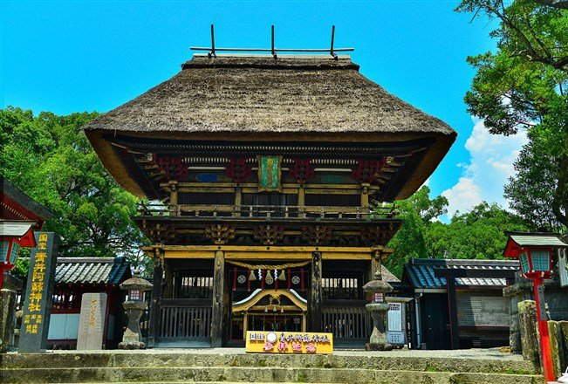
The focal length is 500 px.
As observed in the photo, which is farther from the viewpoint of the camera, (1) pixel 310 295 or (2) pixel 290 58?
(2) pixel 290 58

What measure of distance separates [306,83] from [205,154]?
4726 mm

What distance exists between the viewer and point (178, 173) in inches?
601

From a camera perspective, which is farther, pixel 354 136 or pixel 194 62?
pixel 194 62

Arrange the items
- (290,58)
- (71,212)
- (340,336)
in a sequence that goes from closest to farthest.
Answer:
(340,336) < (290,58) < (71,212)

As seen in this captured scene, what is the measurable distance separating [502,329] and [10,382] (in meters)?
13.9

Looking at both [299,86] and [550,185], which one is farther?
[550,185]

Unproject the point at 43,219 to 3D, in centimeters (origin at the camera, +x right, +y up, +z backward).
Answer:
(-672, -77, -1387)

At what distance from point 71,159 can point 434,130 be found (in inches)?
771

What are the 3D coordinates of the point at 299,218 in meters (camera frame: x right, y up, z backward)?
(0.45, -0.76, -14.18)

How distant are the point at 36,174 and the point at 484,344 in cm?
1889

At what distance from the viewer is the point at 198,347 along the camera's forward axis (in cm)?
1338

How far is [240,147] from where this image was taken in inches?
580

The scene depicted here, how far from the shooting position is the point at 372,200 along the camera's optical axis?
1700 cm

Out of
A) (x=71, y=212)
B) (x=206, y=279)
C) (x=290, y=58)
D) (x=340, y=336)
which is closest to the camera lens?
(x=340, y=336)

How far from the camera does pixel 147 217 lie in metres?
14.0

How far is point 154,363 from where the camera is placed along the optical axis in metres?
8.24

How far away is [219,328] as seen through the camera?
13602 millimetres

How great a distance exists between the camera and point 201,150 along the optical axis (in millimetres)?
14750

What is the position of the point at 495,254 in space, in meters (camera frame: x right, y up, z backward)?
(13.54, -4.00, -31.86)

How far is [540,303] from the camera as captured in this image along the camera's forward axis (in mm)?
8062

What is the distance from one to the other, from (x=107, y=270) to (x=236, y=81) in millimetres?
7897

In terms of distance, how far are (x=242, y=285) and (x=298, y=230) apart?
8.56ft
